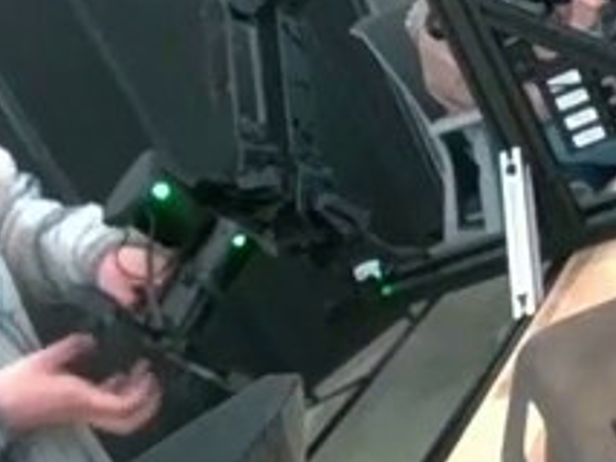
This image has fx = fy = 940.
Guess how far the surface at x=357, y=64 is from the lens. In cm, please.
290.6
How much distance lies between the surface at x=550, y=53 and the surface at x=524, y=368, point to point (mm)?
365
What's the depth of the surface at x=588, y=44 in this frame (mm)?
714
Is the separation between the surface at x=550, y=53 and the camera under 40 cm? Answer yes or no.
no
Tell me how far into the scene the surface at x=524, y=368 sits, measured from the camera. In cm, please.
43.9
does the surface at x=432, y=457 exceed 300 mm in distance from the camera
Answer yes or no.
yes
